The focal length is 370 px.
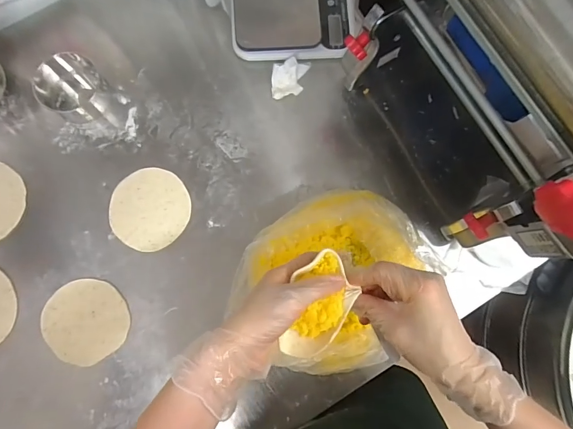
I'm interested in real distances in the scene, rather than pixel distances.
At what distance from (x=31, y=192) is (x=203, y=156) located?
0.898 ft

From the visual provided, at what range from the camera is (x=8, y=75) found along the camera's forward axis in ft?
2.05

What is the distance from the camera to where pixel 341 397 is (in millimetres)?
545

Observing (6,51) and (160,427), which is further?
(6,51)

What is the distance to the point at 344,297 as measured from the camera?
35.3 cm

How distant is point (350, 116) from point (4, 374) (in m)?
0.65

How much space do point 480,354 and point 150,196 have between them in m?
0.48

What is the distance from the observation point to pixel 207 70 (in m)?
0.62

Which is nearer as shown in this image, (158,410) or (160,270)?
(158,410)

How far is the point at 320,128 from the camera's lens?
60.9 cm

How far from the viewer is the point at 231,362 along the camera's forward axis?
303 millimetres

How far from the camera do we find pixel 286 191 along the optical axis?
0.59 meters

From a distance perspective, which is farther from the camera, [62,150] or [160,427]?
[62,150]

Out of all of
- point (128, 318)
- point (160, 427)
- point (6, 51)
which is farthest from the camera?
point (6, 51)

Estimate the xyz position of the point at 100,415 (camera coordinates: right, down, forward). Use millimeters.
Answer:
(-269, 290, 541)

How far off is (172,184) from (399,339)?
41.6 centimetres

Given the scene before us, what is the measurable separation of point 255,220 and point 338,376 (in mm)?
263

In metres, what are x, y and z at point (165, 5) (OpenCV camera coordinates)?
(-0.210, -0.362, 0.648)

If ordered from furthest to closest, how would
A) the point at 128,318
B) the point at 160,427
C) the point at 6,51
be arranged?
the point at 6,51 > the point at 128,318 > the point at 160,427

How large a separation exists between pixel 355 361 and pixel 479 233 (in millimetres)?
224

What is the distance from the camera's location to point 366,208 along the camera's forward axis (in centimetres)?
45.6

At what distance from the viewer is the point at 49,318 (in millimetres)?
557

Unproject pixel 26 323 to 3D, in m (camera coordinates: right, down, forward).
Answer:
(-0.383, 0.161, 0.553)
